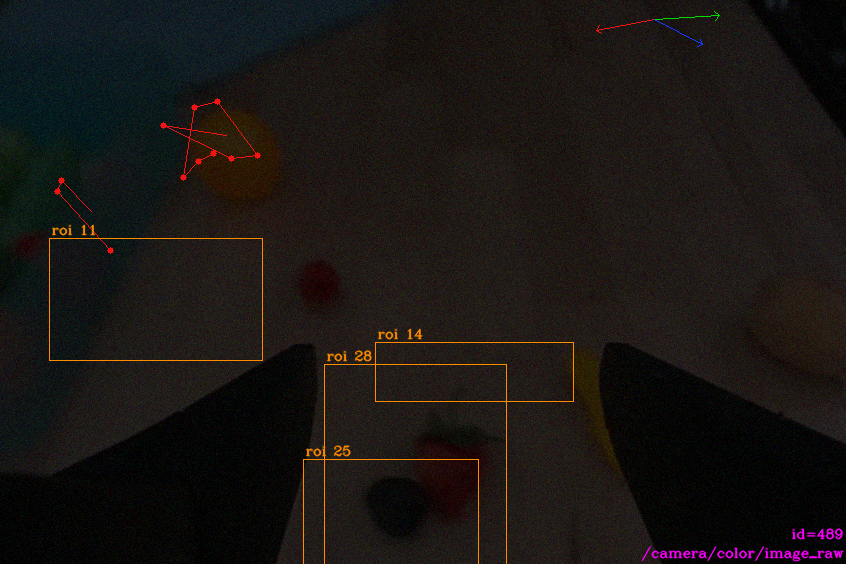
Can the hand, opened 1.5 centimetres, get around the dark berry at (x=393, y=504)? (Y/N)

N

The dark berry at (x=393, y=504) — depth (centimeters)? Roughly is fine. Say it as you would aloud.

twenty-three centimetres

